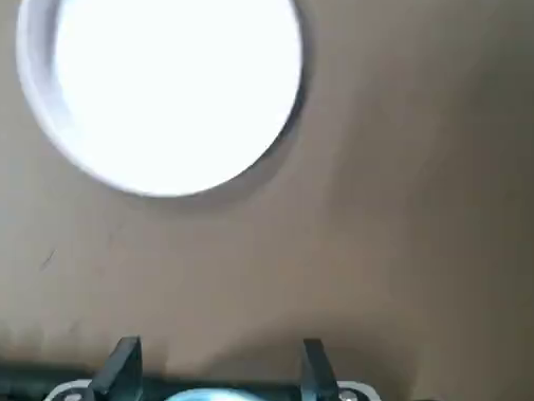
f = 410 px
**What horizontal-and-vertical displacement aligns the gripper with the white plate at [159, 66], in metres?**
left by 0.053 and up by 0.140

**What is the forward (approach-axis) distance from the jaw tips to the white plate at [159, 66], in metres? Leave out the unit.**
0.151

